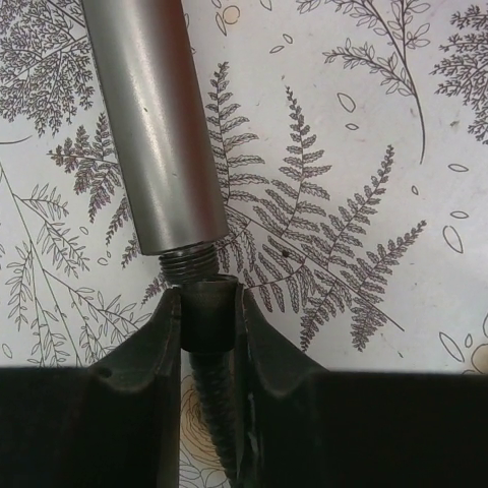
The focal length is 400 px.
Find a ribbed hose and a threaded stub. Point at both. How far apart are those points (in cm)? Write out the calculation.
Ribbed hose: at (211, 375), depth ≈ 13.4 cm
Threaded stub: at (187, 264), depth ≈ 13.4 cm
Difference in the image plane ≈ 3.8 cm
Depth difference = 13.4 - 13.4 = 0.0 cm
Total distance = sqrt(difference in the image plane^2 + depth difference^2) = sqrt(3.8^2 + 0.0^2) = 3.8 cm
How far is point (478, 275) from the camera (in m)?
0.13
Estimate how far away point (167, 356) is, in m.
0.09
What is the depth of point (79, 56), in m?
0.18
